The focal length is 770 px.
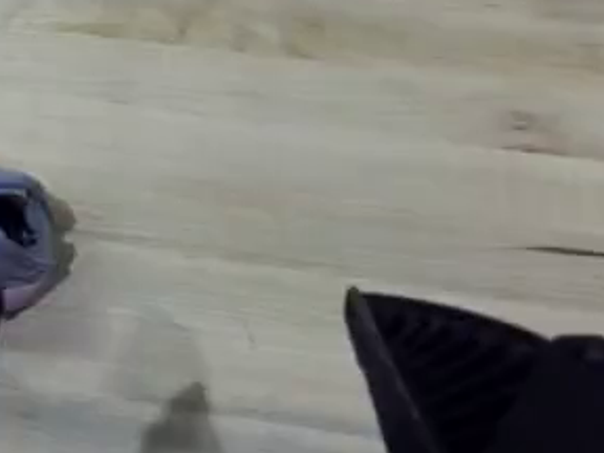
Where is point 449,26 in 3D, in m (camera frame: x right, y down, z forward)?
(0.091, -0.127, 0.512)

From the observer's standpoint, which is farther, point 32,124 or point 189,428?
point 32,124

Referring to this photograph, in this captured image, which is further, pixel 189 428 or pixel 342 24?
pixel 342 24

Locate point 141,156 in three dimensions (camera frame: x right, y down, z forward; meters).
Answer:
(-0.100, -0.044, 0.471)

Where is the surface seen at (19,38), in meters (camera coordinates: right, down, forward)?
(-0.186, -0.125, 0.487)

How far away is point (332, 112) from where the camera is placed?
489 mm

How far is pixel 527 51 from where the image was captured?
0.51 meters

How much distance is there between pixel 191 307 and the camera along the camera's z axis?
1.463 feet

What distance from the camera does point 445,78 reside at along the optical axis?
0.50 meters

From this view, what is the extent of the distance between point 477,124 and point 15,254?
0.29 metres

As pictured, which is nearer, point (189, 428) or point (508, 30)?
point (189, 428)

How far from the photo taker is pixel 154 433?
16.71 inches

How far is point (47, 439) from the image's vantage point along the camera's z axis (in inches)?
16.44

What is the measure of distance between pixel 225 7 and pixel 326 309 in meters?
0.21

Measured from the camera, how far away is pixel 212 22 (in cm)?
50.1

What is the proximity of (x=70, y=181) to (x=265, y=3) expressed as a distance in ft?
0.57

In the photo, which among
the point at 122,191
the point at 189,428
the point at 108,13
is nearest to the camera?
the point at 189,428

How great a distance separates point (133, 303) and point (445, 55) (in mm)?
249

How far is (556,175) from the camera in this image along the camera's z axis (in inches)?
19.21

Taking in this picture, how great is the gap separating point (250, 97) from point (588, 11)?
0.22m

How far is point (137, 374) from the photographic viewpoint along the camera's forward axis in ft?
1.42

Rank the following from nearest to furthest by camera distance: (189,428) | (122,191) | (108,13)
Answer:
(189,428) < (122,191) < (108,13)

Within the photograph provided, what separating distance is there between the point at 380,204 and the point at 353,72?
0.291 feet
